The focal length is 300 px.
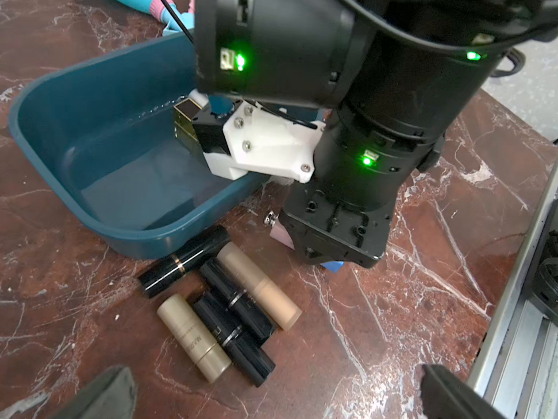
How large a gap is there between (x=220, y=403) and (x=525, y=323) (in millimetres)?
326

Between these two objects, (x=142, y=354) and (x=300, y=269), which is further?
(x=300, y=269)

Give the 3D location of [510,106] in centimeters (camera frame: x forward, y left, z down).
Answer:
(61.1, -46.9, -19.5)

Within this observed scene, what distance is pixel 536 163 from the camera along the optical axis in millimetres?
486

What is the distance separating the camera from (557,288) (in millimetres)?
339

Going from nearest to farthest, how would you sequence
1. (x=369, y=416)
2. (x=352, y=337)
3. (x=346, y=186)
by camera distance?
(x=346, y=186)
(x=369, y=416)
(x=352, y=337)

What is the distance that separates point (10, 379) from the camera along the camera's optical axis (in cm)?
18.9

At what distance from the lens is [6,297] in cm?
21.0

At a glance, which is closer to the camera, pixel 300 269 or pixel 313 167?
pixel 313 167

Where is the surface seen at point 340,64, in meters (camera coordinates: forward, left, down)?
(0.107, -0.022, -0.048)

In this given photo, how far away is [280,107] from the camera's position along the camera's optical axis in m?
0.203

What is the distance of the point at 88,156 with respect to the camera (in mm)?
278

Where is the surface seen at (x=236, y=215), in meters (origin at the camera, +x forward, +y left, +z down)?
(0.295, 0.042, 0.006)

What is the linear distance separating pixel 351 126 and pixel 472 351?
0.263 meters

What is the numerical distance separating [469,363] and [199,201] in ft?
0.965

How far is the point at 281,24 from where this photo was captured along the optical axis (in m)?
0.098

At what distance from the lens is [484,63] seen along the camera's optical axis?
0.113 metres

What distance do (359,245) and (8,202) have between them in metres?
0.280

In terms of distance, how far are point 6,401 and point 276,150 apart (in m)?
0.229

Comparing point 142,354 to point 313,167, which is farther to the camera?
point 142,354

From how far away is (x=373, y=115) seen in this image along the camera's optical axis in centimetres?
13.9

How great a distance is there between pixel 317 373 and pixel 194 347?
0.103 meters

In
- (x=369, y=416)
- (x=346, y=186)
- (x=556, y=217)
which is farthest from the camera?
(x=556, y=217)
